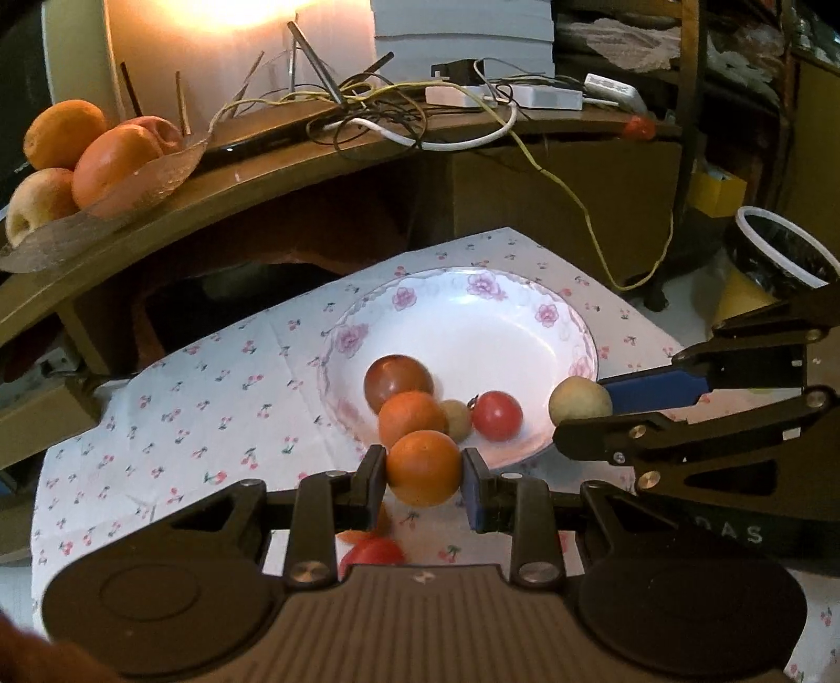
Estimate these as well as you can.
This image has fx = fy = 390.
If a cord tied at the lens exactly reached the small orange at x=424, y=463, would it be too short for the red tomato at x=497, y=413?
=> yes
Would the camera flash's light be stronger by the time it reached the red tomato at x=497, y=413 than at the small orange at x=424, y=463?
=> no
